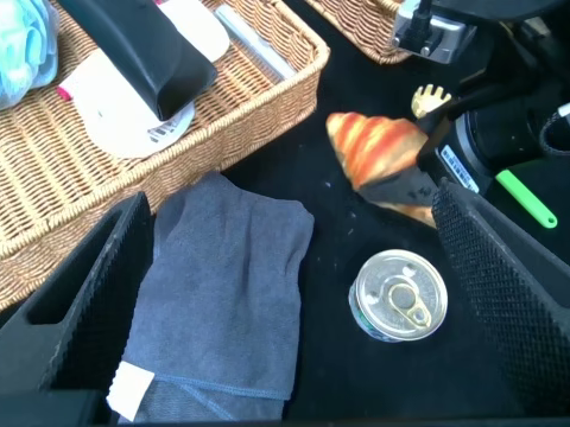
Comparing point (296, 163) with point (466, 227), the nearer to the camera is point (466, 227).
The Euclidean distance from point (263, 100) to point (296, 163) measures 76 millimeters.
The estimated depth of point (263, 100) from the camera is 312 millimeters.
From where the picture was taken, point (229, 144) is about 334 millimeters away.
